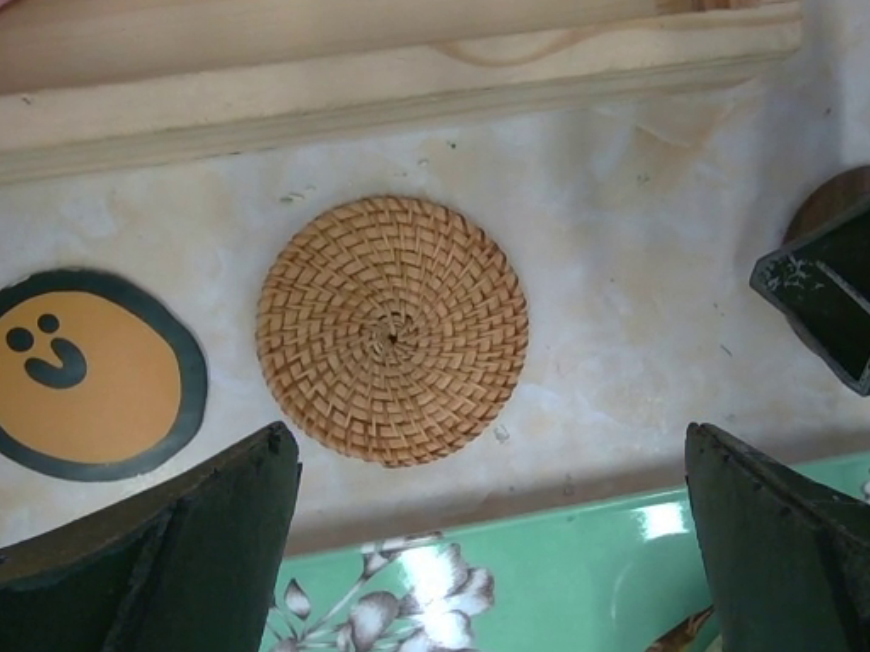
Prompt: How wide must the gripper open to fit around the woven coaster at 395,314? Round it.
Response: approximately 11 centimeters

Prompt: Estimate the distance that separates the tray at 145,55 and the woven coaster at 395,314. Round it.
Response: approximately 13 centimeters

